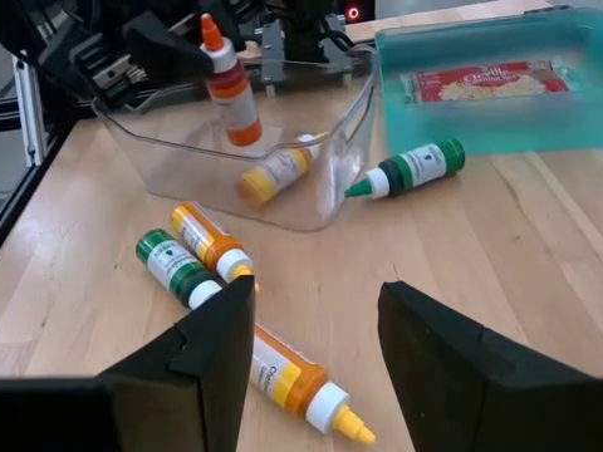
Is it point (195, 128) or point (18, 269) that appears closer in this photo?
point (18, 269)

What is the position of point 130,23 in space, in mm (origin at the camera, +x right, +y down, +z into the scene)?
(-135, -160, 313)

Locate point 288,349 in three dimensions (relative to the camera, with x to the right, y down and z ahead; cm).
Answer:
(-0.9, 8.1, 26.8)

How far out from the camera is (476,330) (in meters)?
0.075

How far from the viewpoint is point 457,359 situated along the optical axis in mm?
68

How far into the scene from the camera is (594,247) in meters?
0.333

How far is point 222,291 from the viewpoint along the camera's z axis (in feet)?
0.300

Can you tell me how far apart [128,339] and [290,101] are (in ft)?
1.211

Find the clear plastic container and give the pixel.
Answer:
(246, 163)

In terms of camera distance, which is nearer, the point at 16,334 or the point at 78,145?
the point at 16,334

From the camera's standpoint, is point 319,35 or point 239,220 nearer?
point 239,220

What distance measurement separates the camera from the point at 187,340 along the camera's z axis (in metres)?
0.067

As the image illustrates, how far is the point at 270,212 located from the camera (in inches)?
15.14

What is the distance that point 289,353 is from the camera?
0.264 m

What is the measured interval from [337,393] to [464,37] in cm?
47.2

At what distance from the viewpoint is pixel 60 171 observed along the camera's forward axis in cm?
50.3

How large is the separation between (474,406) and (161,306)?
1.029 ft

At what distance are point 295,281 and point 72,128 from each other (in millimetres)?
448
